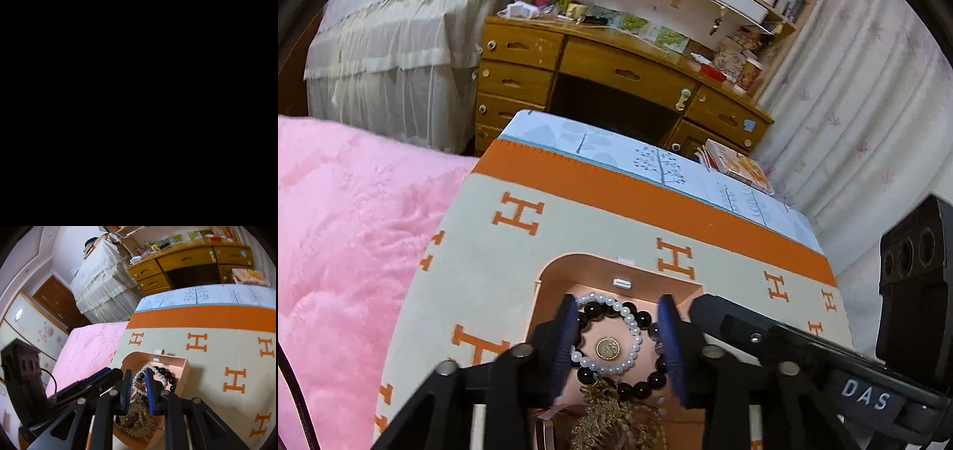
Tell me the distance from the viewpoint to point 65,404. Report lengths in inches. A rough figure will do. 3
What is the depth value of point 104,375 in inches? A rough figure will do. 5
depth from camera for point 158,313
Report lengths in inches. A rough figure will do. 12
